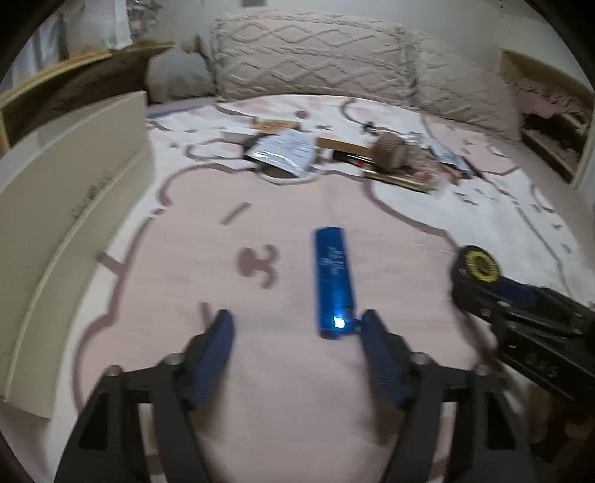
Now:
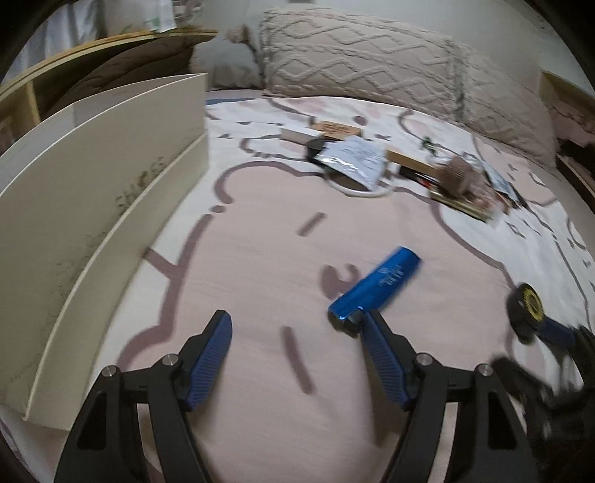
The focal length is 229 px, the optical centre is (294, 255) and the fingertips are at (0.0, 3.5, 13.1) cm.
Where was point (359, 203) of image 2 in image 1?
[286, 190]
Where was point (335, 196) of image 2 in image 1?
[262, 187]
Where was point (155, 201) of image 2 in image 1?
[104, 210]
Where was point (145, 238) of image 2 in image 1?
[98, 243]
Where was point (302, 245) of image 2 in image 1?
[225, 232]
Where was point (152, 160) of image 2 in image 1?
[99, 175]
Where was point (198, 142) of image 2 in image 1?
[143, 155]
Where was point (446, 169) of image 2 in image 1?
[376, 147]
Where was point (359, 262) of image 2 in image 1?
[279, 242]
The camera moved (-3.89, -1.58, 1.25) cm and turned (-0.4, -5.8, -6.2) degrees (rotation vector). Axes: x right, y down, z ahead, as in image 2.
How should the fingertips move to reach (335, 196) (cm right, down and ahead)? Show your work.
Same point in image 1: (262, 187)
Lens distortion: small
Without the rotation = (262, 187) rotated by (0.4, 5.8, 6.2) degrees = (293, 184)
Shift in x = 293 − 335 = -42 px
Pixels from centre = 293 − 294 = -1 px
Depth = (focal length × move right − pixels from centre × move ahead) / shift = (229 × (-3.89) − (-1) × 1.25) / (-42) = (-890.81 − (-1.25)) / (-42) = -889.56 / (-42) = 21.2 cm
Right of the camera ≈ 3.9 cm
Down from the camera ≈ -5.6 cm
From the fingertips = (right, down, depth) − fingertips = (3.9, -5.6, 21.2) − (0.0, 3.5, 13.1) = (3.9, -9.1, 8.1) cm
Between the fingers? no
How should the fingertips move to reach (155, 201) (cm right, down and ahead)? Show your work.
Same point in image 1: (104, 210)
Lens distortion: too large to triangulate
Depth by eye ≈ 15.4 cm
Right of the camera ≈ -11.1 cm
Down from the camera ≈ -4.3 cm
From the fingertips = (right, down, depth) − fingertips = (-11.1, -4.3, 15.4) − (0.0, 3.5, 13.1) = (-11.1, -7.8, 2.3) cm
Between the fingers? no
